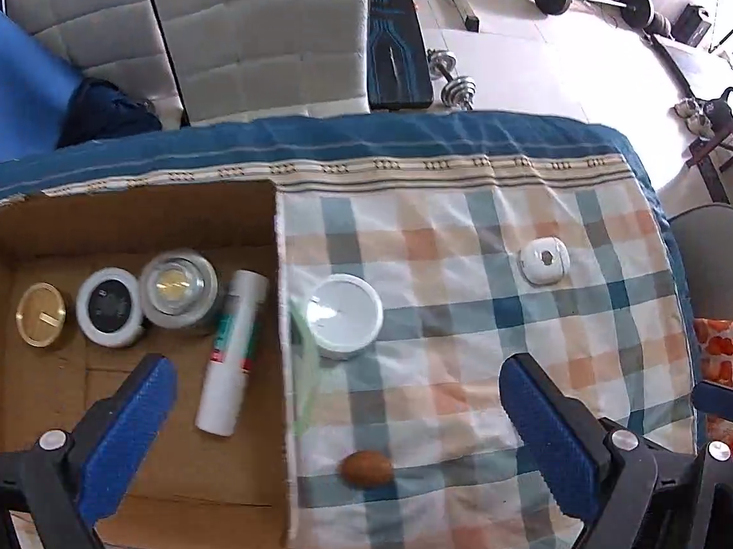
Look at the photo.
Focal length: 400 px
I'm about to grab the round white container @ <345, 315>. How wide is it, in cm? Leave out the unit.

6.2

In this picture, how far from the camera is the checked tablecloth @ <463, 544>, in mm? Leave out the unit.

255

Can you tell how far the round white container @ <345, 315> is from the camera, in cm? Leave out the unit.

31.4

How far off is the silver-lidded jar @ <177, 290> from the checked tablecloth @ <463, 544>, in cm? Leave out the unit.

32.5

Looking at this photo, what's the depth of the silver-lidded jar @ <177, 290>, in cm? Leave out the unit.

28.3

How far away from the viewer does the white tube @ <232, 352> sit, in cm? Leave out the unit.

29.1

